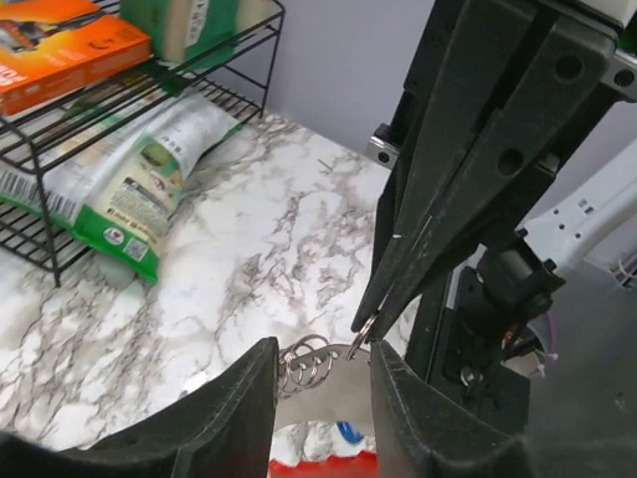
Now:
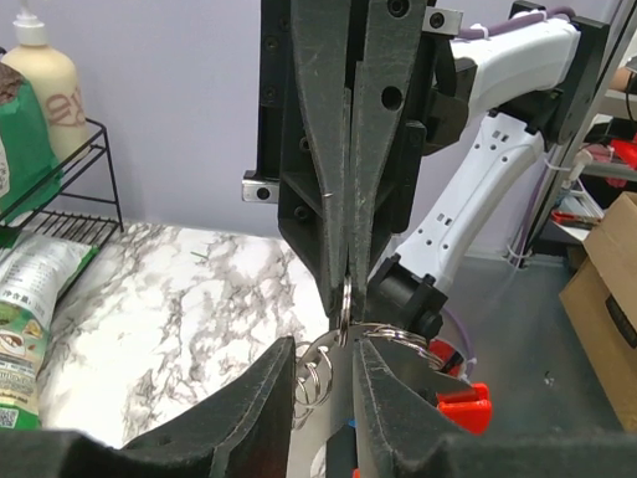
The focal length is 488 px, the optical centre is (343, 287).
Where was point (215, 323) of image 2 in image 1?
[325, 233]
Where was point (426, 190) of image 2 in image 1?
[562, 177]
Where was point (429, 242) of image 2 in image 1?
[561, 226]
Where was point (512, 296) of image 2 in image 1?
[607, 310]
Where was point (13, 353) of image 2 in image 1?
[156, 194]
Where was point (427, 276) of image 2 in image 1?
[549, 261]
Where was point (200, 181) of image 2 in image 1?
[347, 94]
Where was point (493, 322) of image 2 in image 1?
[582, 327]
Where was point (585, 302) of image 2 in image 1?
out of view
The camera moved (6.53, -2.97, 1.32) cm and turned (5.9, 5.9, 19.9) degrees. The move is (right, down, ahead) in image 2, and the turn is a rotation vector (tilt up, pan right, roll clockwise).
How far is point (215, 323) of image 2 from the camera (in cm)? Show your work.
Match in image 1: (325, 233)
Lens distortion: small
Corrected for the turn = (325, 233) rotated by (-5.9, -5.9, -19.9) degrees = (267, 300)
Parallax in x = 267 - 215 = 52 px
Pixels from centre = 267 - 343 = -76 px
Depth = (focal length * move right - pixels from centre * move ahead) / parallax = (488 * 6.53 - (-76) * 1.32) / 52 = (3186.64 - (-100.32)) / 52 = 3286.96 / 52 = 63.2 cm
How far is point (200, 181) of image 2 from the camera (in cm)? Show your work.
Match in image 1: (347, 94)
Lens distortion: small
Corrected for the turn = (347, 94) rotated by (-5.9, -5.9, -19.9) degrees = (242, 166)
Parallax in x = 242 - 200 = 42 px
Pixels from centre = 242 - 343 = -101 px
Depth = (focal length * move right - pixels from centre * move ahead) / parallax = (488 * 6.53 - (-101) * 1.32) / 42 = (3186.64 - (-133.32)) / 42 = 3319.96 / 42 = 79.0 cm
